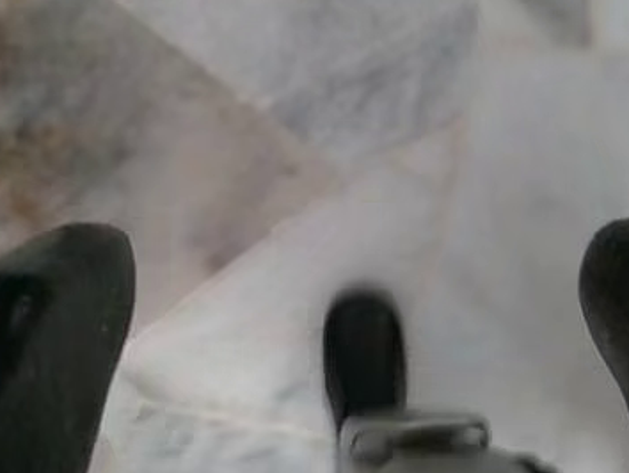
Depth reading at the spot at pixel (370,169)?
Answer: ~66.0 centimetres
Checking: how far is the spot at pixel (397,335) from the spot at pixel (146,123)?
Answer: ~30.5 centimetres
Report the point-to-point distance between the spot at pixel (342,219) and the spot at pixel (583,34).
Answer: ~27.7 centimetres
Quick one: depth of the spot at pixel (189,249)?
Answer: ~67.1 centimetres
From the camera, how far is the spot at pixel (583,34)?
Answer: ~64.8 centimetres
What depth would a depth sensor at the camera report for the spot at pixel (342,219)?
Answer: ~66.0 centimetres
